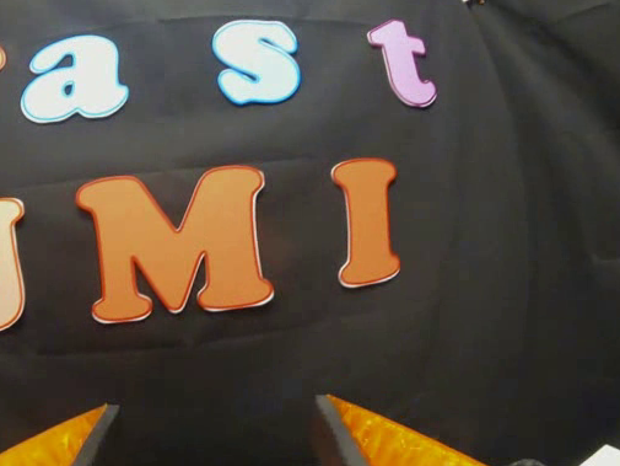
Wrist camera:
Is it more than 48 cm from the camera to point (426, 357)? yes
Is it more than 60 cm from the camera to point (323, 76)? yes
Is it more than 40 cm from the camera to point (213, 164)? yes
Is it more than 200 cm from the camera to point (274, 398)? no
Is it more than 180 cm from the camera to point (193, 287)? no
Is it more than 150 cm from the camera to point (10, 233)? no
